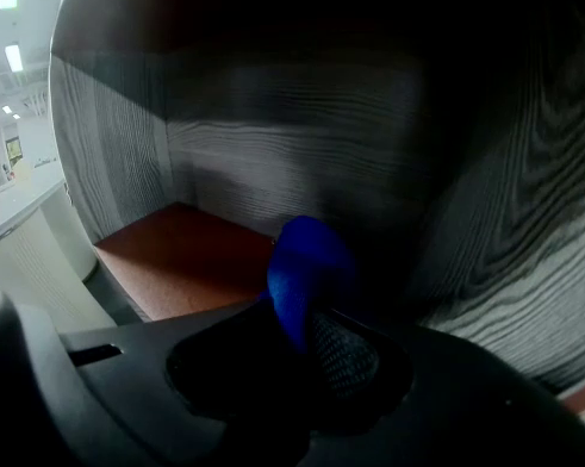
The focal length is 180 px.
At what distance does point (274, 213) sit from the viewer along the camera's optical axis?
0.613 feet

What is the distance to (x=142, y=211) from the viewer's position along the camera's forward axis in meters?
0.205

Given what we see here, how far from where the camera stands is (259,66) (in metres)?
0.116

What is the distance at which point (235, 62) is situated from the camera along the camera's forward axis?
0.393 feet

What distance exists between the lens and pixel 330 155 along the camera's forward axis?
0.444 ft

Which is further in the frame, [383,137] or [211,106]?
[211,106]

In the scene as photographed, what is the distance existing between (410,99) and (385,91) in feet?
0.061

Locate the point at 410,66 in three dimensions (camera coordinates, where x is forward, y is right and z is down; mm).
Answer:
(77, 80, -112)

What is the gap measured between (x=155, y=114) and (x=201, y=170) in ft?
0.330

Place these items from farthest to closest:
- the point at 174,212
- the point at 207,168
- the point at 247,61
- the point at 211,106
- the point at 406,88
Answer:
the point at 174,212 > the point at 207,168 > the point at 211,106 > the point at 247,61 > the point at 406,88

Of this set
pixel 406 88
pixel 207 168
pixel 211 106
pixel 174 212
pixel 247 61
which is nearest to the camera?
pixel 406 88

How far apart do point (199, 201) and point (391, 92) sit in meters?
0.246

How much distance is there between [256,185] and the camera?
179 millimetres

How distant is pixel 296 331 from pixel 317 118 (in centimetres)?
15.2

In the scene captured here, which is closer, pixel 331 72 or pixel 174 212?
pixel 331 72

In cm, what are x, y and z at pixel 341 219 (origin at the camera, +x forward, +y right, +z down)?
(15.9, 4.4, -1.2)

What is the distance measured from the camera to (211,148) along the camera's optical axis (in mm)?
178

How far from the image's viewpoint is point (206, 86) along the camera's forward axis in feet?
0.465

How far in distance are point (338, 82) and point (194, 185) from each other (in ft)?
0.677

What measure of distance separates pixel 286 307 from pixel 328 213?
93 mm

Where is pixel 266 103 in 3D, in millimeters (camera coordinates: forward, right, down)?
(132, -24, -113)

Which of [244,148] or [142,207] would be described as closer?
[244,148]

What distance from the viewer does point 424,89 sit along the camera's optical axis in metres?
0.082
